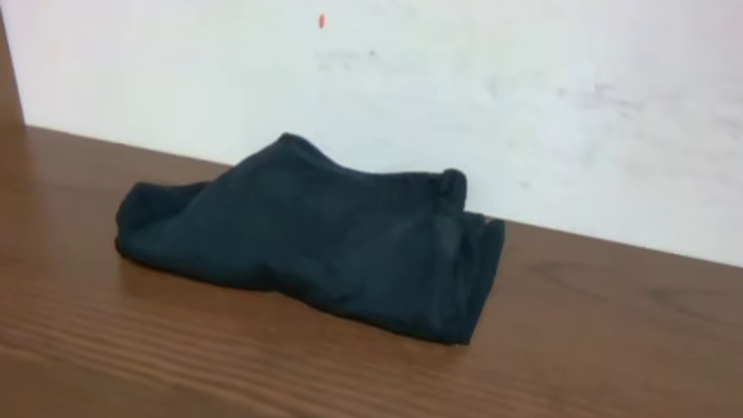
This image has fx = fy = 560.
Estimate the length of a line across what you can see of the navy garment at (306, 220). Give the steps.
Physical size ≈ 29.5 cm
Edges: (168, 186), (495, 268)
Apparent size = √((495 - 168)² + (268 - 186)²) = 337 px
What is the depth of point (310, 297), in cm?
42.4
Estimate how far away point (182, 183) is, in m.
0.577
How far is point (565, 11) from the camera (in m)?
0.498
